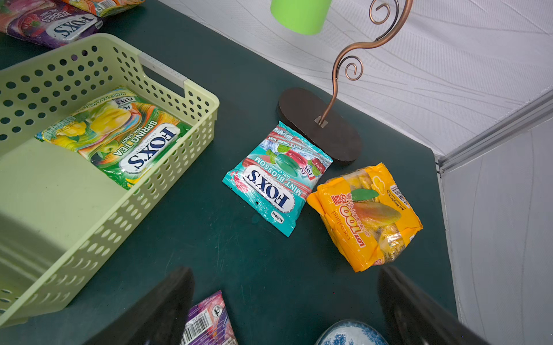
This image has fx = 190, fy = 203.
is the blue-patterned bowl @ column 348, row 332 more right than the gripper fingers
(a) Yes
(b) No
(a)
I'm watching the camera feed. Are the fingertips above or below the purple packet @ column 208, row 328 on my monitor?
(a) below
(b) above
(b)
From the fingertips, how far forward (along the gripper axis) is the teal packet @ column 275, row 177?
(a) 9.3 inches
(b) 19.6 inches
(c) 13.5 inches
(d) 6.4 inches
(a)
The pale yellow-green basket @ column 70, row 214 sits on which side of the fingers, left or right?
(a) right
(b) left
(b)
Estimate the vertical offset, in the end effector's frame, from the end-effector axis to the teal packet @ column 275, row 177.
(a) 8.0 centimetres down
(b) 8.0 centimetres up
(a)
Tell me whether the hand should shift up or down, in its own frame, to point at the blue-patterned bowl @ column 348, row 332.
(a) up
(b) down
(b)
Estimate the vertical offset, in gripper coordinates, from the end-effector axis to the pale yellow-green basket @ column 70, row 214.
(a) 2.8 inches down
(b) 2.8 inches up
(a)
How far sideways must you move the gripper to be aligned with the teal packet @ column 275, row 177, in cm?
1.6 centimetres to the left
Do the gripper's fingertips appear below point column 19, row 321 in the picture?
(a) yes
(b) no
(b)
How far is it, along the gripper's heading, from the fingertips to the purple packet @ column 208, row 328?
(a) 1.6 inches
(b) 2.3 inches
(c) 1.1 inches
(b)
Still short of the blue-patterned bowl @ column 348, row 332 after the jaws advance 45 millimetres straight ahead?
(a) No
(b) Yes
(b)
